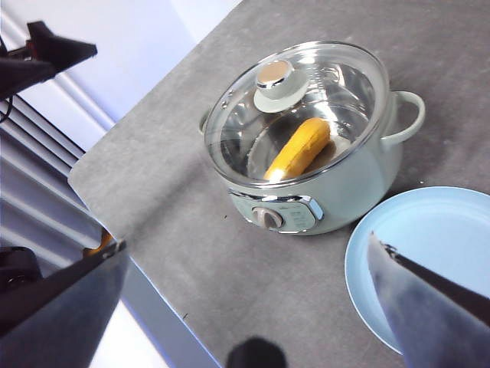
Would packing the lid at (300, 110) away shrink the tally of items right of the gripper in the camera's view? yes
On a round trip from its current spot to the lid and back, does the gripper's return leg head left in the camera view? yes
Suppose a hand presses on the camera-view right side of the corn and shoves it sideways; will the corn go toward the gripper or away from the gripper? toward the gripper
From the wrist camera's view, on which side of the gripper, left or right, could another object sit without sharing the corn's side? left
